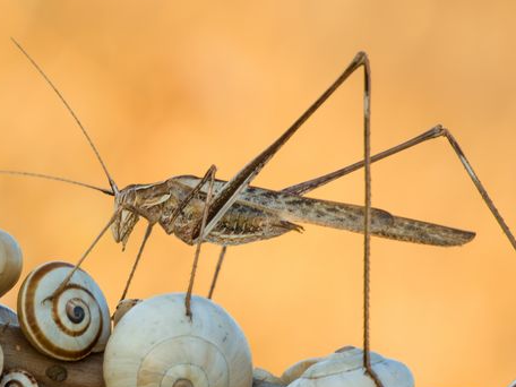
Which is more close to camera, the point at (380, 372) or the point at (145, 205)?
point at (380, 372)
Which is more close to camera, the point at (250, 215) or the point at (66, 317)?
point at (66, 317)
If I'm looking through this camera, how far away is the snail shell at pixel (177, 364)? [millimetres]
185
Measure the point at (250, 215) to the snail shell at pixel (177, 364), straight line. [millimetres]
63
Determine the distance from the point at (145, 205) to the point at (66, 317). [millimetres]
59
